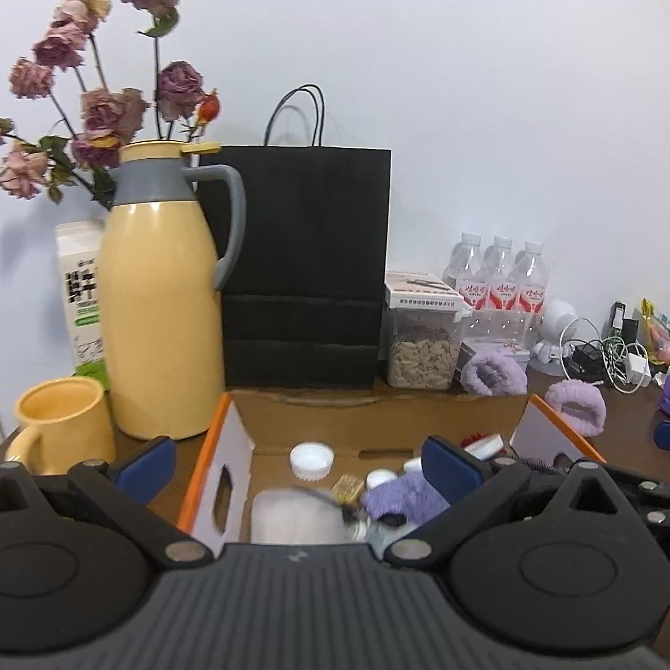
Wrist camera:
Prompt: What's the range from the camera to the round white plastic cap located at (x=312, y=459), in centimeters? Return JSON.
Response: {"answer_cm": 34.9}

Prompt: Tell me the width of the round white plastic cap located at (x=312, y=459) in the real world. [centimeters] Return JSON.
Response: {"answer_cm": 4.0}

